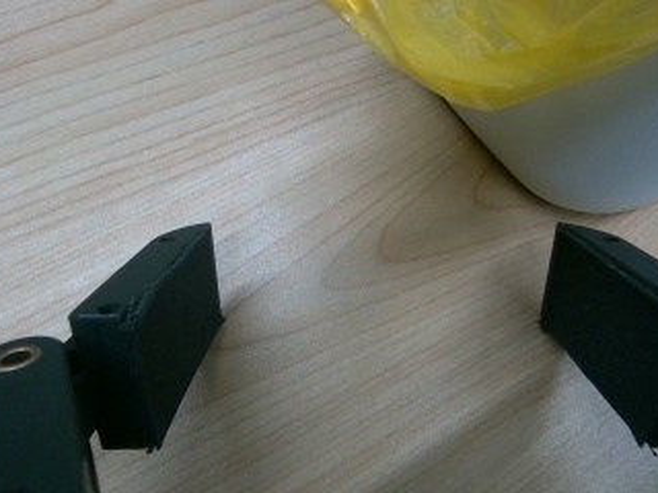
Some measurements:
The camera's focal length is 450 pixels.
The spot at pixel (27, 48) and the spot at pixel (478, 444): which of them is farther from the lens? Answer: The spot at pixel (27, 48).
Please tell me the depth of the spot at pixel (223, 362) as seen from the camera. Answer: Approx. 99 millimetres.
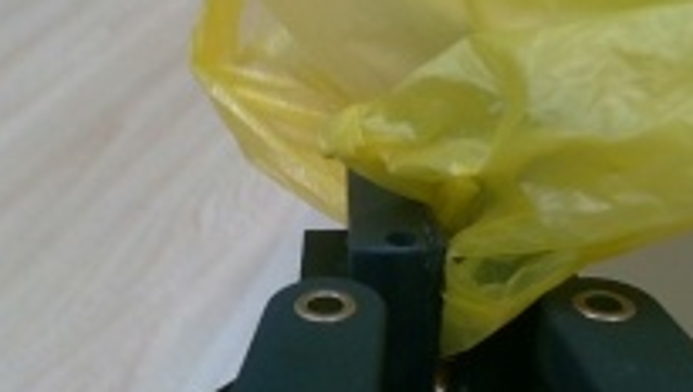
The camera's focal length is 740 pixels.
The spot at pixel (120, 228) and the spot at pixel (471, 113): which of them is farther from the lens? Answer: The spot at pixel (120, 228).
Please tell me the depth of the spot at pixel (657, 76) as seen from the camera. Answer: Approx. 80 millimetres.
